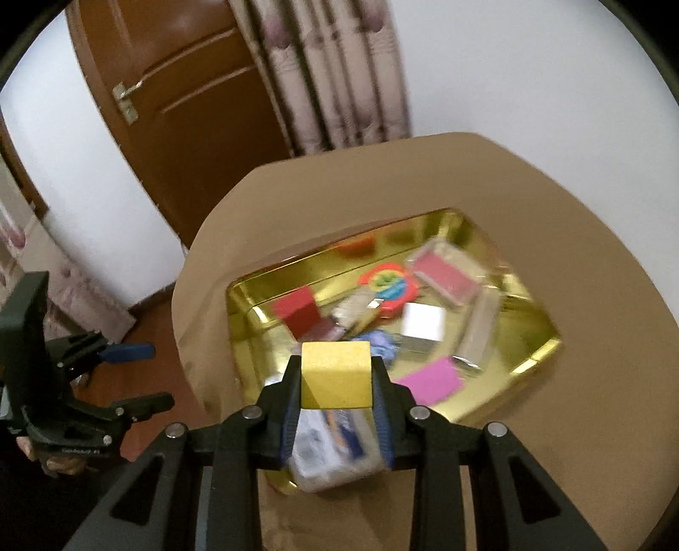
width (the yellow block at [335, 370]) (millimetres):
30
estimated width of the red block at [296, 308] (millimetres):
34
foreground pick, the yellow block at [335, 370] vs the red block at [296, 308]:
yellow block
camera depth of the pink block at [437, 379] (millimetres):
217
